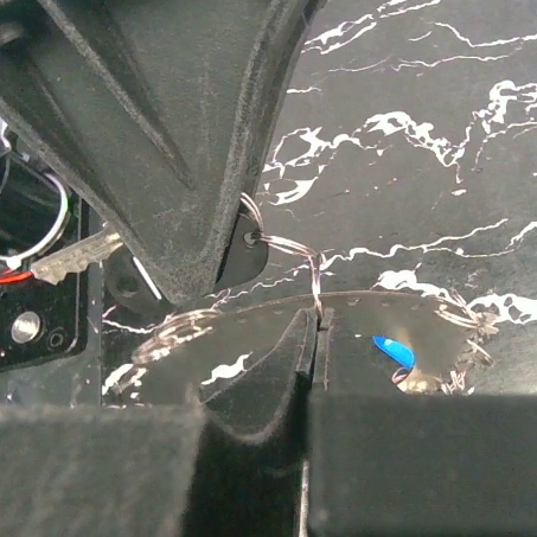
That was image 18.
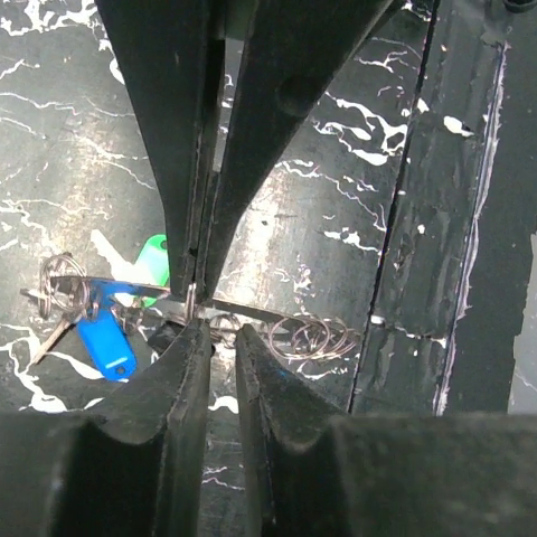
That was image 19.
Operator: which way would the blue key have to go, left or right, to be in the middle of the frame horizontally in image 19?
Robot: right
